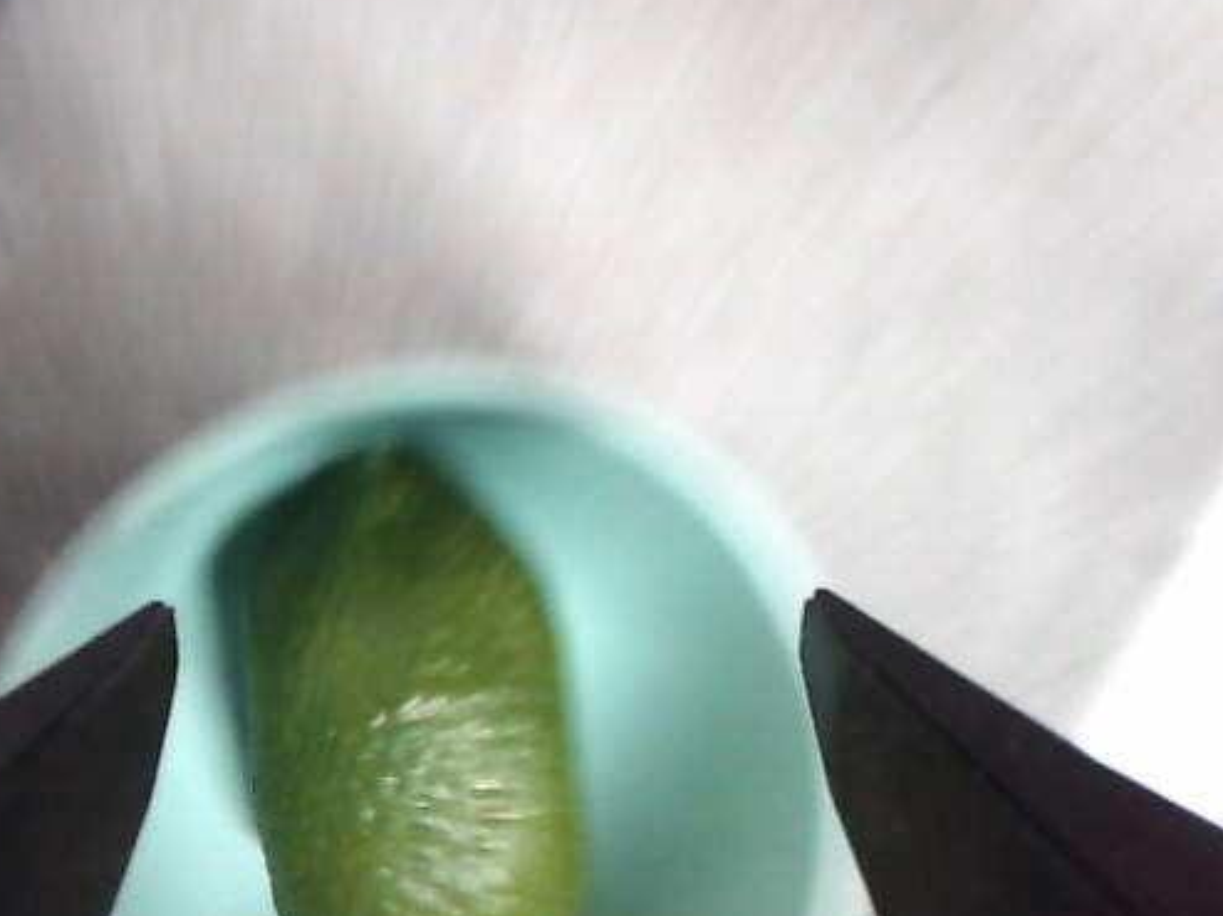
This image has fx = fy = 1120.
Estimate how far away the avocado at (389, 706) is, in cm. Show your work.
Physical size ≈ 4.6 cm
Edge pixels: (250, 715), (562, 696)
Apparent size = √((562 − 250)² + (715 − 696)²) = 313 px
Distance from the camera = focal length × physical size ÷ apparent size = 1120 × 4.6 ÷ 313 = 16.5 cm
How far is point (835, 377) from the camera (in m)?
0.23
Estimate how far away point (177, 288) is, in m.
0.20
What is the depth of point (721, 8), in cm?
22.8
